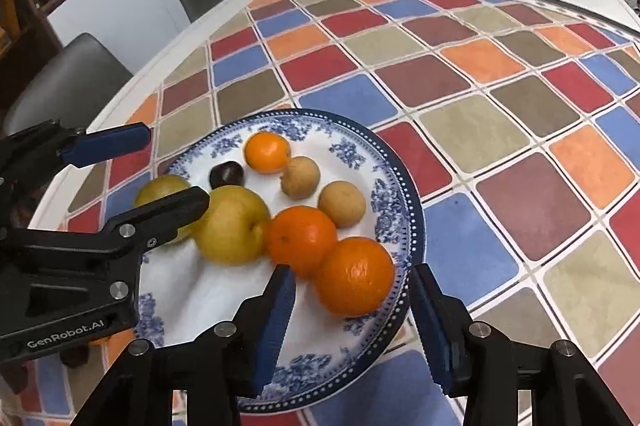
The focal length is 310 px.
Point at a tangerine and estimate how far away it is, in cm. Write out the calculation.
Location: (268, 153)
Opposite edges: (267, 132), (267, 173)
Size in the image = 173 - 132 = 41 px
Actual size: about 2.9 cm
Depth = focal length * actual size / size in the image = 310 * 2.9 / 41 = 21.9 cm
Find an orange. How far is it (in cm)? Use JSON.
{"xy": [353, 278], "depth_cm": 13.0}
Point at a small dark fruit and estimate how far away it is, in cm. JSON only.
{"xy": [227, 173], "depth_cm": 20.2}
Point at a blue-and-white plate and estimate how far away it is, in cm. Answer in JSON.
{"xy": [188, 294], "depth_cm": 17.6}
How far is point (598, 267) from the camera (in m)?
0.15
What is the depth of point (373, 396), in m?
0.13
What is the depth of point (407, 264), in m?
0.16
